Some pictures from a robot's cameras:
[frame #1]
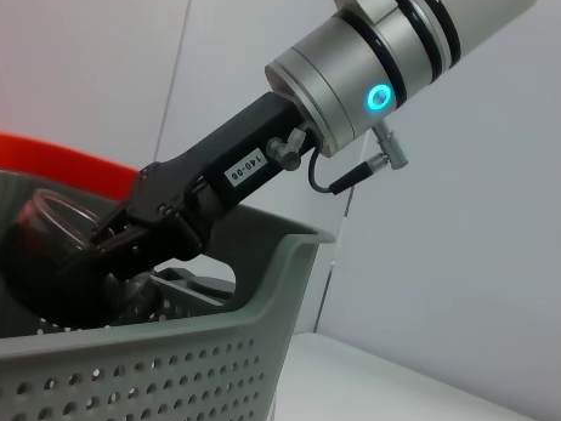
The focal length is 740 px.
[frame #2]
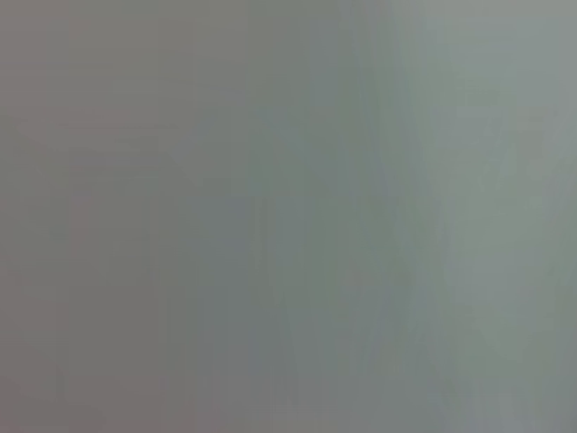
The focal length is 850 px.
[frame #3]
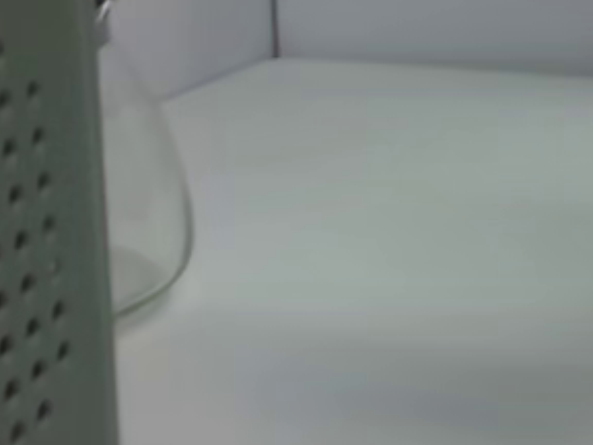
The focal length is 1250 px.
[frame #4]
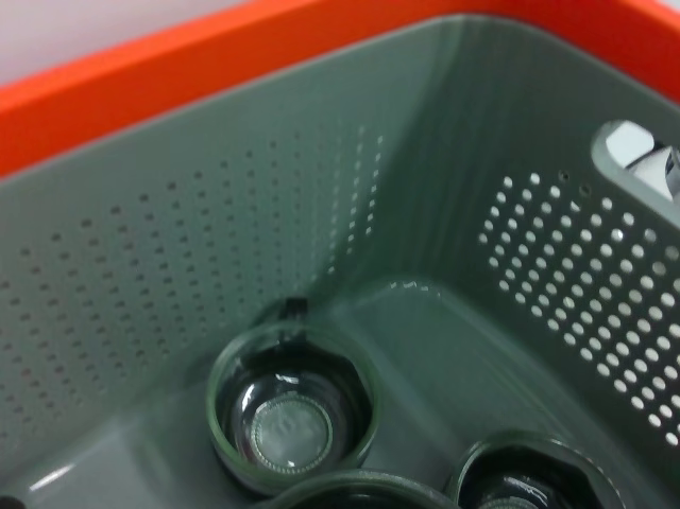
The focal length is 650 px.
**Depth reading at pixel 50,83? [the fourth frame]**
It's roughly 16.8 cm from the lens.

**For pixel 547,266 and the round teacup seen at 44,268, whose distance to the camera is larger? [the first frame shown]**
The farther one is pixel 547,266.

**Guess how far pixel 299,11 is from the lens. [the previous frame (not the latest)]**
Roughly 89.3 cm.

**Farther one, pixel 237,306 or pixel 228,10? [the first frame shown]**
Farther: pixel 228,10

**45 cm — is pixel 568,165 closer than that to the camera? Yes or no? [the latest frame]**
Yes.

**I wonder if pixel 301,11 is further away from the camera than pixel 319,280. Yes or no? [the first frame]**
No.

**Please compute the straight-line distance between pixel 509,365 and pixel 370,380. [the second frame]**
18.8 cm

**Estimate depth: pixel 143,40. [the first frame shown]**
Approximately 60.4 cm.

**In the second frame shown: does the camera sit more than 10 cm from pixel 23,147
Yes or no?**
Yes.

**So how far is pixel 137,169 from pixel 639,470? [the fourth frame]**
Around 26.1 cm, point to point.

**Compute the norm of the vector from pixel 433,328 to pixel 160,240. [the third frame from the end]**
That's roughly 24.6 cm.

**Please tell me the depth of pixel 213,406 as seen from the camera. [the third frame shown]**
Its depth is about 39.2 cm.

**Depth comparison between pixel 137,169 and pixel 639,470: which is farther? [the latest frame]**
Pixel 639,470, by depth.

